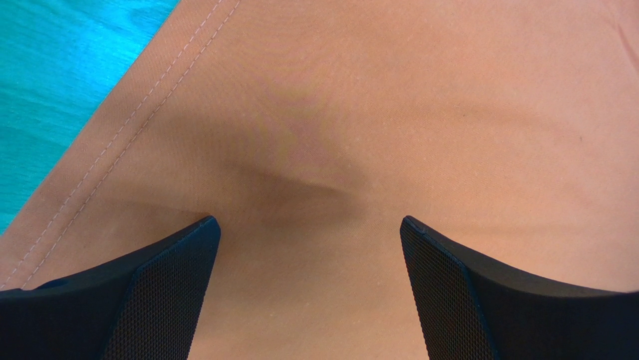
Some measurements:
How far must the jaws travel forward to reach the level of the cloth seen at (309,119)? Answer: 45 millimetres
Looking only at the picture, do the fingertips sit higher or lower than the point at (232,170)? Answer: lower
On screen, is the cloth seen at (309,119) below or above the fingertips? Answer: above
